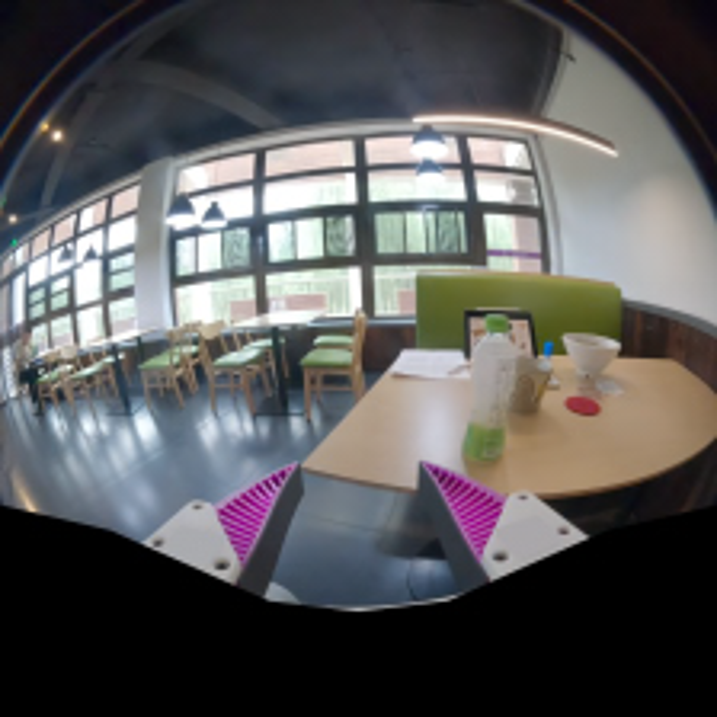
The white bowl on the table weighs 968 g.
(1) Need the farther of the light wooden table near (417,433) and the spot near (523,331) from the camera.
Solution: The spot near (523,331)
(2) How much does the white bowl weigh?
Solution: The white bowl weighs 968 g.
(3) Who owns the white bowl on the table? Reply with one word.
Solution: Unknown
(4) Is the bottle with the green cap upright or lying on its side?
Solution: The bottle is standing upright.
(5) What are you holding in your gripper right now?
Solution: I'm not holding anything; my gripper is open and empty.
